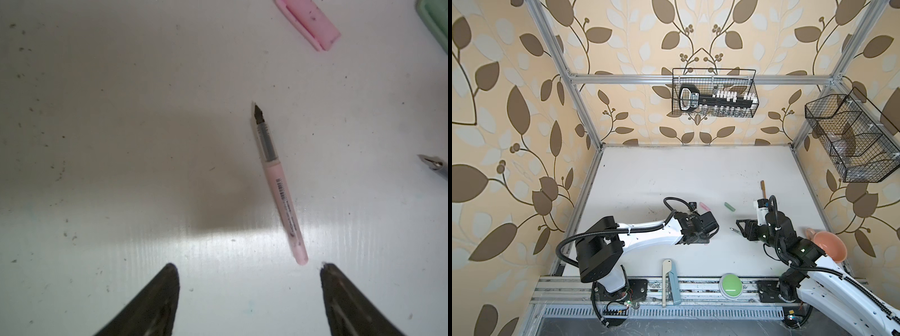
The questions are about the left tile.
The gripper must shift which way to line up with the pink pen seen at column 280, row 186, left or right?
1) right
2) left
1)
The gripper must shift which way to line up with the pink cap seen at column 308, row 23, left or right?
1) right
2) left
1)
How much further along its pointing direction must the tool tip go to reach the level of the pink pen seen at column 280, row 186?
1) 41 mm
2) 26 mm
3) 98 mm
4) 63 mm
4)
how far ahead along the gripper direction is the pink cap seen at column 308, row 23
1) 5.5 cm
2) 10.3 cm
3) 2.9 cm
2)
